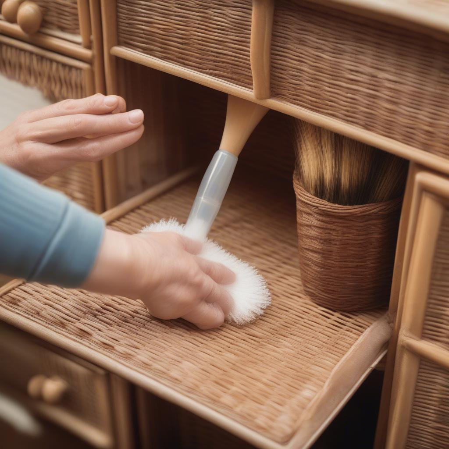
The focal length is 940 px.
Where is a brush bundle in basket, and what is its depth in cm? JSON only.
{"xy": [345, 218], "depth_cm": 85.2}
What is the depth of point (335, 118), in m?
0.806
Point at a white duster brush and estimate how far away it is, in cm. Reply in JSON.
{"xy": [210, 204], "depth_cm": 91.6}
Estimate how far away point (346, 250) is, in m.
0.871
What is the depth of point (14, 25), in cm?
99.0
